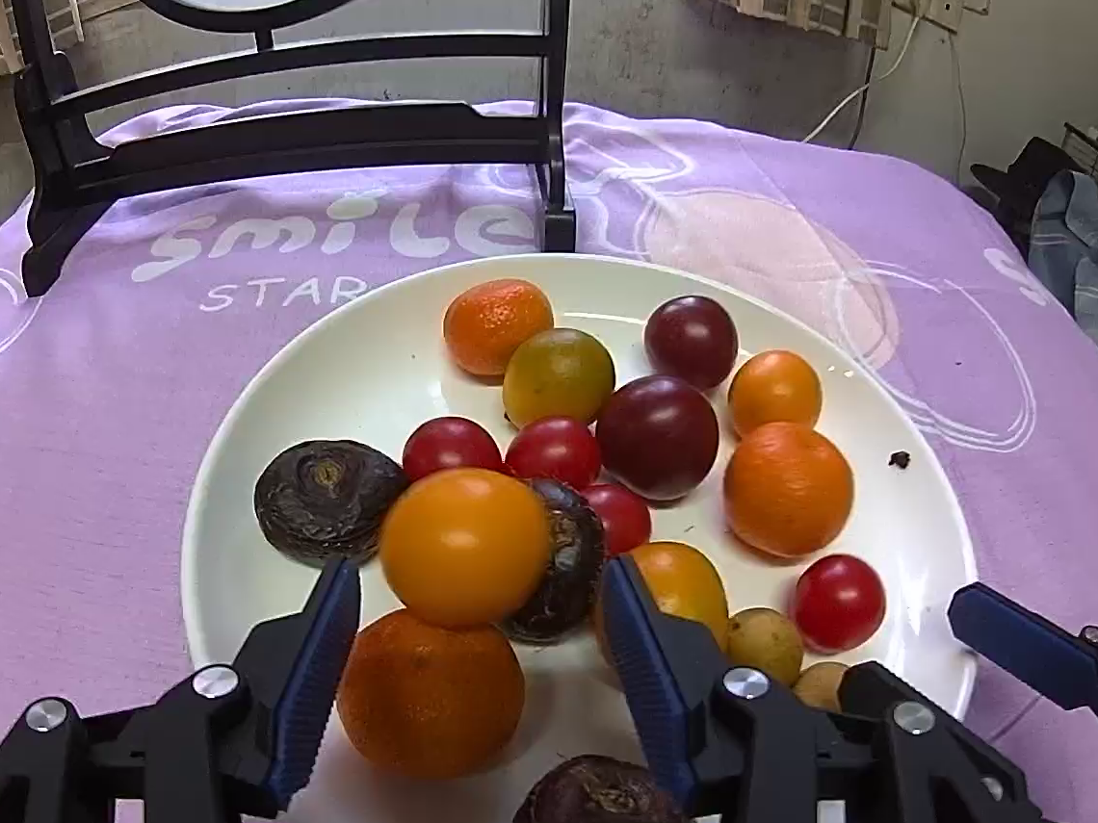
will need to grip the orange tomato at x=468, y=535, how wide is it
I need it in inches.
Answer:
Roughly 1.5 inches.
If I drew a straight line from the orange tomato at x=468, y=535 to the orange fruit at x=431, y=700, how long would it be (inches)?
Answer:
roughly 1.5 inches
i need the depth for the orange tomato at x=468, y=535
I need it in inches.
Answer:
4.7 inches, roughly.
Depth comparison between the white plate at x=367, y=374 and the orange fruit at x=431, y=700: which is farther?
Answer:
The white plate sits farther back.
